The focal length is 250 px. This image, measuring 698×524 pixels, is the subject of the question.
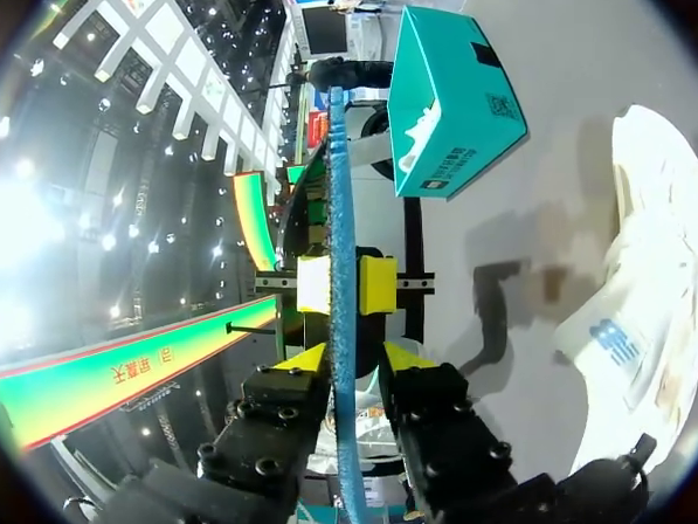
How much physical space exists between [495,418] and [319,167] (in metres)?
2.703

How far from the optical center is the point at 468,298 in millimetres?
501

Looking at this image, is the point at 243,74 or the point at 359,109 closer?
the point at 359,109

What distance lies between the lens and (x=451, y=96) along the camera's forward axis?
24.3 cm

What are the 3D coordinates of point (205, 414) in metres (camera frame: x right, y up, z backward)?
(-3.965, -4.217, -5.009)

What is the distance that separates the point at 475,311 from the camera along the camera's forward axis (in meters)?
0.463

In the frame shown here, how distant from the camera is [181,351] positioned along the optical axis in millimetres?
4524

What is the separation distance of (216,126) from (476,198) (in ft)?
24.174

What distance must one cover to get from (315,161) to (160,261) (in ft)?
14.511

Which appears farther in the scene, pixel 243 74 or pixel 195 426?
pixel 243 74

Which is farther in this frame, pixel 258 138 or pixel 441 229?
pixel 258 138

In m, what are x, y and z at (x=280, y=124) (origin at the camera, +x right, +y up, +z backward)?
(-2.338, 4.575, -7.165)

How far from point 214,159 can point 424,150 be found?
7.191 meters

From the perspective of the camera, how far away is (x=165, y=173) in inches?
168.57

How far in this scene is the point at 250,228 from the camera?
6453 millimetres

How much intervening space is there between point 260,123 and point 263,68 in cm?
242.4

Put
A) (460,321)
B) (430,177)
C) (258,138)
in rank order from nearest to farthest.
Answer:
(430,177)
(460,321)
(258,138)

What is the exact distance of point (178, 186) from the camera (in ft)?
15.588

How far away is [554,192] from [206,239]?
6.922 metres

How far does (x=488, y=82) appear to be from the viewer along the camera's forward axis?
24.4cm

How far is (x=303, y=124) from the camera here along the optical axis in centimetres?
685.0

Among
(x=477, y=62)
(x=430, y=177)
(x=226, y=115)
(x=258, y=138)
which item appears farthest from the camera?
(x=258, y=138)

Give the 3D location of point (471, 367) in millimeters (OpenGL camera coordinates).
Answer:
(265, -232, -457)
